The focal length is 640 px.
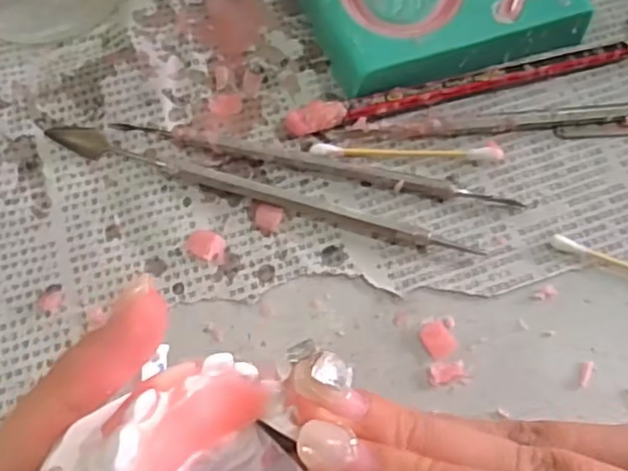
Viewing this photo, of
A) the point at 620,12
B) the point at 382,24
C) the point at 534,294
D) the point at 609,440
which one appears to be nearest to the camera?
the point at 609,440

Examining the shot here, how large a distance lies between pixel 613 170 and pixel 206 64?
16.8 cm

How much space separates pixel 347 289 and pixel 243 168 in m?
0.062

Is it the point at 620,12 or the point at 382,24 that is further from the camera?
the point at 620,12

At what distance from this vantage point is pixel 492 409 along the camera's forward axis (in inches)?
8.14

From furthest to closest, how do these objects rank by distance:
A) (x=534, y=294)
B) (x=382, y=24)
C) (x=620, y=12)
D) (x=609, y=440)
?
(x=620, y=12) → (x=382, y=24) → (x=534, y=294) → (x=609, y=440)

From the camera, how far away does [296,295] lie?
0.732ft

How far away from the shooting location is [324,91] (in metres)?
0.259

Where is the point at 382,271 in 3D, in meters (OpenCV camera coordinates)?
(0.024, 0.013, 0.227)

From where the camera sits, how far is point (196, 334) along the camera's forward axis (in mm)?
216

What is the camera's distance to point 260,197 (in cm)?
23.7

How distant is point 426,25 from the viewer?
0.816 ft

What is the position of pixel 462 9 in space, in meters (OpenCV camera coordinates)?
(0.060, -0.091, 0.253)

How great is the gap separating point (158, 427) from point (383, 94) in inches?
6.58

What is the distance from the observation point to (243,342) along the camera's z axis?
21.6 cm

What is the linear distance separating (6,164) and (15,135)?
0.041 ft

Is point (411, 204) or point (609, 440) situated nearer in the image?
point (609, 440)

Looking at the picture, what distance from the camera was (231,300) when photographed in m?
0.221

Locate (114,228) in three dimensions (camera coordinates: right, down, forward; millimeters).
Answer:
(-71, -3, 233)

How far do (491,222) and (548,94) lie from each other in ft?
0.220

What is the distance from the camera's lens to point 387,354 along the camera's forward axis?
8.45 inches

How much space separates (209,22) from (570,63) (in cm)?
15.3
